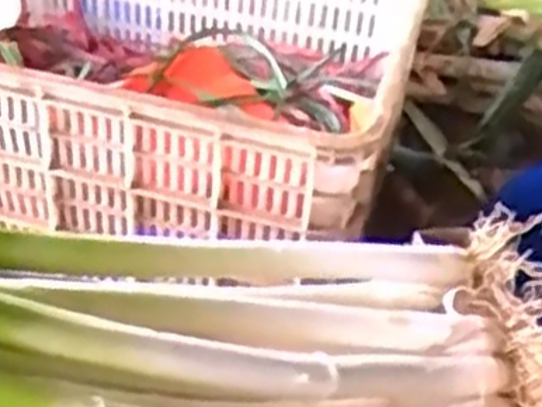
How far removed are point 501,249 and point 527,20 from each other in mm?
626

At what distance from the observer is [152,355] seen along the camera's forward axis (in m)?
0.473

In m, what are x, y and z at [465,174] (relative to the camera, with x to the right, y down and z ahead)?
(0.241, -0.036, 1.226)

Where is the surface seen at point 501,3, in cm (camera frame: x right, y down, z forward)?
(29.0, -25.3, 125.1)

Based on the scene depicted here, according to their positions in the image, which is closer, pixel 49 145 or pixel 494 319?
pixel 494 319

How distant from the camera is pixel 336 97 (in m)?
1.040

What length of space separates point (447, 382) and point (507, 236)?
0.122m

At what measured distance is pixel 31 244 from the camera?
0.540m

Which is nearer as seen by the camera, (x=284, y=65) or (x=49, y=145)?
(x=49, y=145)

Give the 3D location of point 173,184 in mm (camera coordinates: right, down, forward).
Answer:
(-88, -17, 858)

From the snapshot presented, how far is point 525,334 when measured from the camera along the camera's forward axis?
23.12 inches

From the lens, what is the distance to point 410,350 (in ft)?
1.870

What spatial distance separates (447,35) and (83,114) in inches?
21.33

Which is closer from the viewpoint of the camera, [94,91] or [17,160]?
[94,91]

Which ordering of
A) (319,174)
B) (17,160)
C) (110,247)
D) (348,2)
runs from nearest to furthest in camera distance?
1. (110,247)
2. (319,174)
3. (17,160)
4. (348,2)

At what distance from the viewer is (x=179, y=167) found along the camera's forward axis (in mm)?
843

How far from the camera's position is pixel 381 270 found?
621 mm

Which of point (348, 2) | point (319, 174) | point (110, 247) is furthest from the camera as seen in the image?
point (348, 2)

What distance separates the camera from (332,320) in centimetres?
55.8

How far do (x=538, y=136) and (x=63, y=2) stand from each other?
0.611 m

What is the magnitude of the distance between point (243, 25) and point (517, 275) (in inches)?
22.15

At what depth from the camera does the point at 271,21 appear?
1.071m

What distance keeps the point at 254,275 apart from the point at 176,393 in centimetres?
11.3
